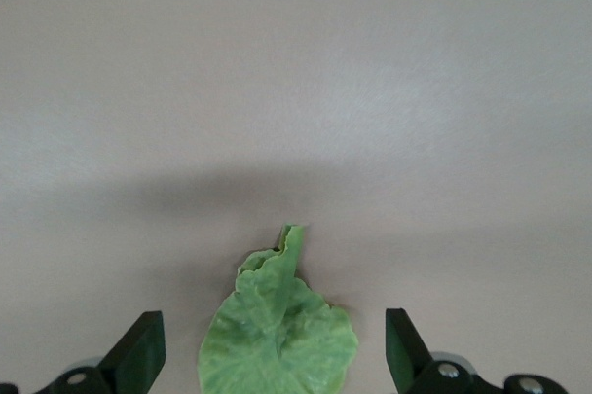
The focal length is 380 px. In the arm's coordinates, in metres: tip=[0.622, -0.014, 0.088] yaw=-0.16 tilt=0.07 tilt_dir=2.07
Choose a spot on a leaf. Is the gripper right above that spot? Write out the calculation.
Leaf: at (279, 348)
Where the gripper would land: (288, 257)
Offset right in the picture ≈ -0.008 m
Offset up in the picture ≈ -0.069 m
Picture right, in the arm's axes = (cos(yaw), sin(yaw)) = (cos(-0.16), sin(-0.16)) = (0.987, -0.159)
Picture up, in the arm's axes = (-sin(yaw), cos(yaw)) = (0.159, 0.987)
Move = offset right × picture right + offset up × picture up = -0.008 × (0.987, -0.159) + (-0.069) × (0.159, 0.987) = (-0.019, -0.067) m
Target = tip + move = (0.622, -0.014) + (-0.019, -0.067) = (0.603, -0.081) m
Length of the move = √((-0.019)² + (-0.067)²) = 0.070 m
Lined up (within 0.02 m)? 0.070 ≥ 0.02, so no
